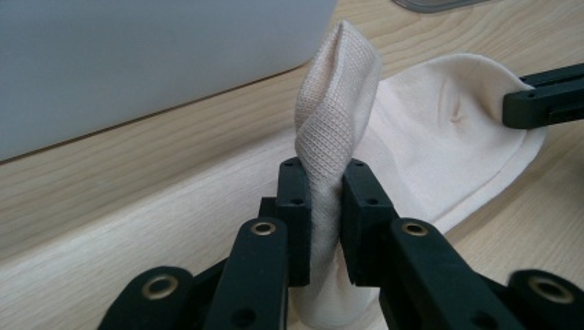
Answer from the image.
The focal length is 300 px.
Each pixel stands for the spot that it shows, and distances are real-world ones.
> Can you measure pixel 400,109 to pixel 526,76? Tell me briefly.
About 7.3 cm apart.
> Calculate the distance from pixel 367,143 to the sock at pixel 329,129. Tell me briefly.
Around 6.8 cm.
> hey which is further back, pixel 400,109 or pixel 362,193
Answer in a sentence.
Pixel 400,109 is deeper.
